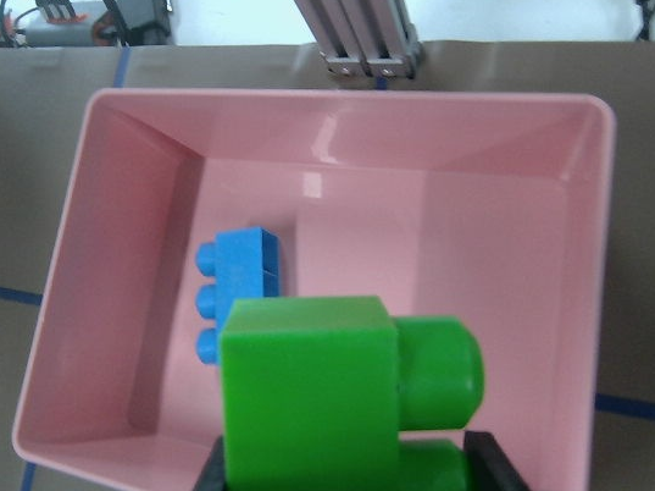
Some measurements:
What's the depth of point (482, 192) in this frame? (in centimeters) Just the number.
39.3

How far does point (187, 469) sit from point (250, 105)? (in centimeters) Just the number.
23.4

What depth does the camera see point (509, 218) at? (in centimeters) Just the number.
38.5

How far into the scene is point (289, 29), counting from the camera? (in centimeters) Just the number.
55.5

